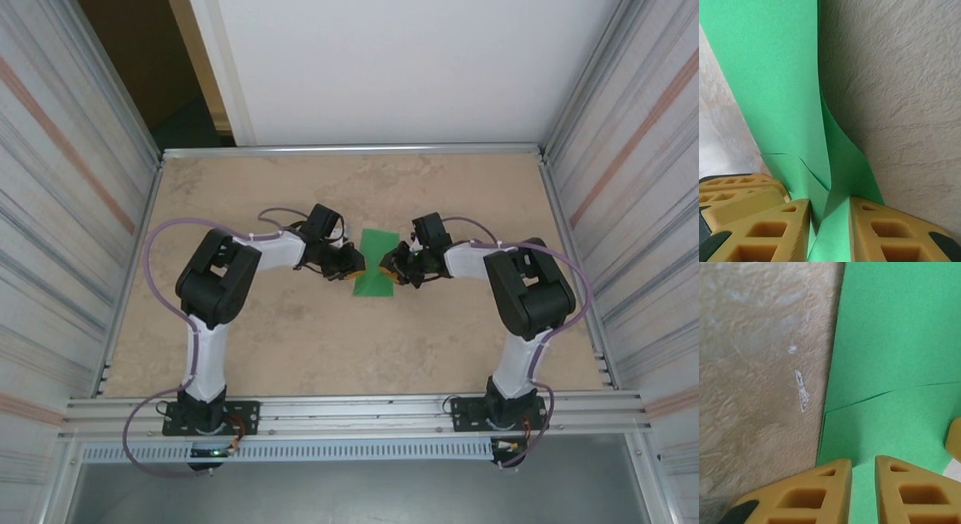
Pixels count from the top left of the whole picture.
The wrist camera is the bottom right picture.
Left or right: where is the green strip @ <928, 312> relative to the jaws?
right
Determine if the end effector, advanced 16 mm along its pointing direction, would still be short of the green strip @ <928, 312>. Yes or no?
Yes
